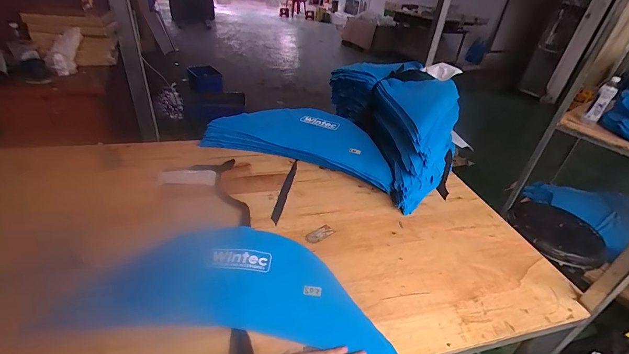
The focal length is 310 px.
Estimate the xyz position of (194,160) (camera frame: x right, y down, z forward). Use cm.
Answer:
(-36.2, -5.0, 93.9)

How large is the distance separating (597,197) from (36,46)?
305.7 centimetres

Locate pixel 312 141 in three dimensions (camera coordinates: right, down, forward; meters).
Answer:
(-0.006, -0.114, 1.004)

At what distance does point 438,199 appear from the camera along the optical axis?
2.893 ft

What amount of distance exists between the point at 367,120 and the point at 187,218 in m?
0.621

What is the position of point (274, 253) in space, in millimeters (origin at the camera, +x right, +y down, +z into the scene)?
(-86, 163, 662)

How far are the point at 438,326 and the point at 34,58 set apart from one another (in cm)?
180.4

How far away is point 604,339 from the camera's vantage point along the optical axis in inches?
27.64

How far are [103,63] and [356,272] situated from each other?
5.540 ft

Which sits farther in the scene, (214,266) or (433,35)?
(433,35)

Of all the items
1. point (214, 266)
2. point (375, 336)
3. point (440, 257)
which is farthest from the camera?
point (440, 257)

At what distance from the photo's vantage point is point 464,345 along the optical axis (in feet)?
1.775

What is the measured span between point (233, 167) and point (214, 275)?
38.7 cm

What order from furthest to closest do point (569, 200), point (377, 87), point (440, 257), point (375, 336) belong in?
1. point (569, 200)
2. point (377, 87)
3. point (440, 257)
4. point (375, 336)

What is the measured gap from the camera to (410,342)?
0.536 meters

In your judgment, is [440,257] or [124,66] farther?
[124,66]

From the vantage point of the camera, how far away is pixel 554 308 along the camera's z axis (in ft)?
2.021

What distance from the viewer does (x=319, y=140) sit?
1.010 metres

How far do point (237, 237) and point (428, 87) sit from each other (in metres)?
0.620

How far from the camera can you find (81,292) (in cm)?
58.4

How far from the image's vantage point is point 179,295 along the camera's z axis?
0.616 m

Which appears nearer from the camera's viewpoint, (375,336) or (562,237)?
(375,336)

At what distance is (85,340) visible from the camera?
1.556 ft
